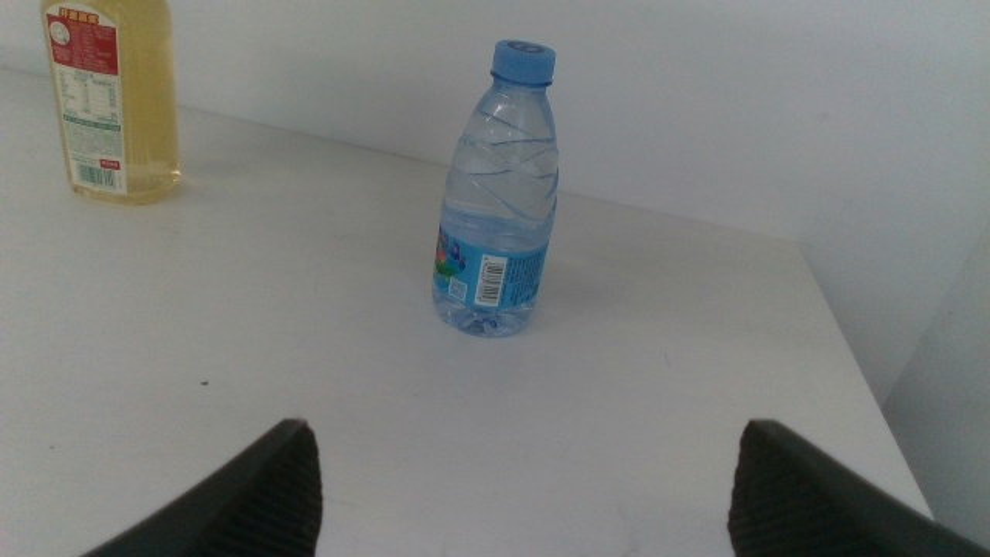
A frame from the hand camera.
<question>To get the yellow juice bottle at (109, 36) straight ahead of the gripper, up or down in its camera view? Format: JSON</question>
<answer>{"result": "up"}</answer>
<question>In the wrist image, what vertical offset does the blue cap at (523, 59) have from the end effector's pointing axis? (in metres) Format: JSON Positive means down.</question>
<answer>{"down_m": -0.056}</answer>
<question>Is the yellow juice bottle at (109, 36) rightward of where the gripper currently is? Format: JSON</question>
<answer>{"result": false}</answer>
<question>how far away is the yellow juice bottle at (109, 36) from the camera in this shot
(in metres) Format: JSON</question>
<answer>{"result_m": 0.418}</answer>
